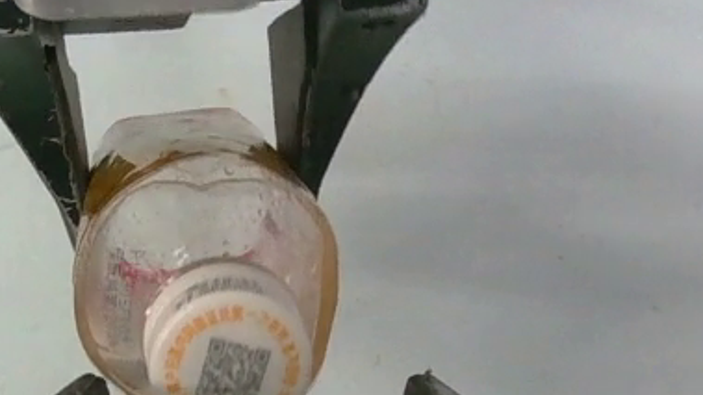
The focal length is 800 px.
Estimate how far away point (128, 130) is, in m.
0.247
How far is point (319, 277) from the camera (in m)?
0.183
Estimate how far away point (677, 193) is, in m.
0.567
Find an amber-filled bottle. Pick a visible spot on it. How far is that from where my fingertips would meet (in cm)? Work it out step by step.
Where the fingertips would meet: at (255, 388), depth ≈ 14.9 cm
Amber-filled bottle: at (204, 271), depth ≈ 14.8 cm
Forward = object depth - fingertip depth = 14.8 - 14.9 = -0.1 cm
Right of the fingertips ≈ -0.9 cm
Down from the fingertips ≈ -2.2 cm
Straight-line distance = √(forward² + right² + down²) = √((-0.1)² + (-0.9)² + (-2.2)²) = 2.4 cm
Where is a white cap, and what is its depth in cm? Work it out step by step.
Pixel: (227, 342)
Edges: (145, 352), (310, 352)
Span in pixels = 310 - 145 = 165 px
Real span ≈ 3.0 cm
Distance = focal length · real span / span in pixels = 800 · 3.0 / 165 = 14.5 cm
